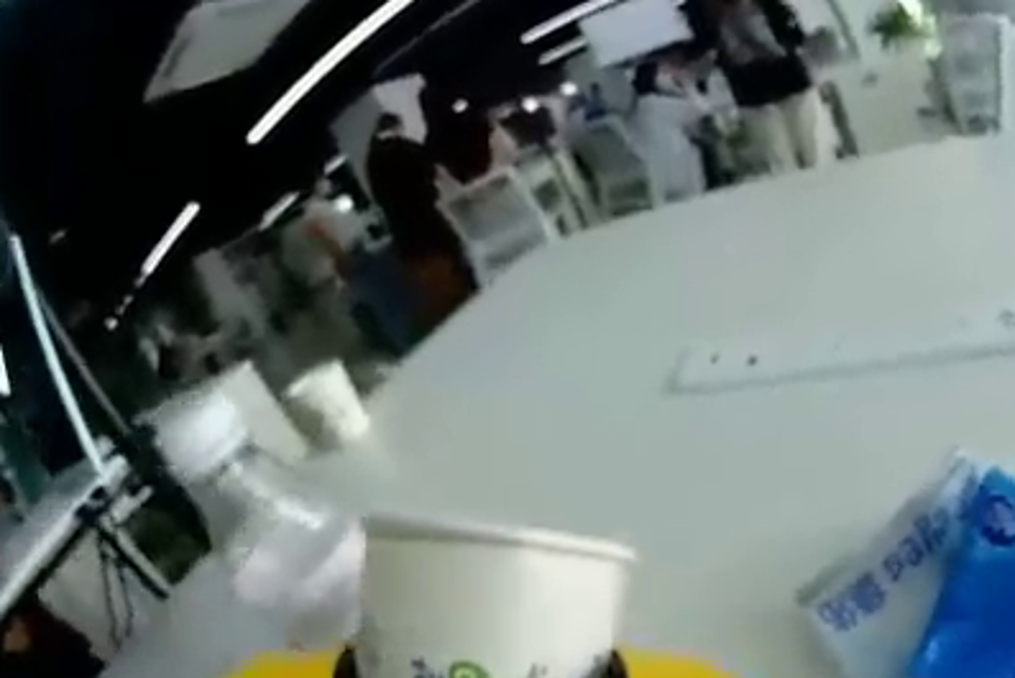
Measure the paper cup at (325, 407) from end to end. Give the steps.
Actual size ≈ 9.3 cm
Edge pixels: (307, 371), (343, 442)
Size in pixels = sqrt((343 - 307)^2 + (442 - 371)^2) = 80 px
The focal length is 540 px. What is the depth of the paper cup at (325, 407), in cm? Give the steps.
Depth = focal length * actual size / size in pixels = 540 * 9.3 / 80 = 62.8 cm
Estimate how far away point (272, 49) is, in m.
3.01
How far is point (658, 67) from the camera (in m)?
2.31
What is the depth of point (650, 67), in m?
2.31
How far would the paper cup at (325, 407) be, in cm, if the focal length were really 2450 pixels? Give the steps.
Depth = focal length * actual size / size in pixels = 2450 * 9.3 / 80 = 284.8 cm
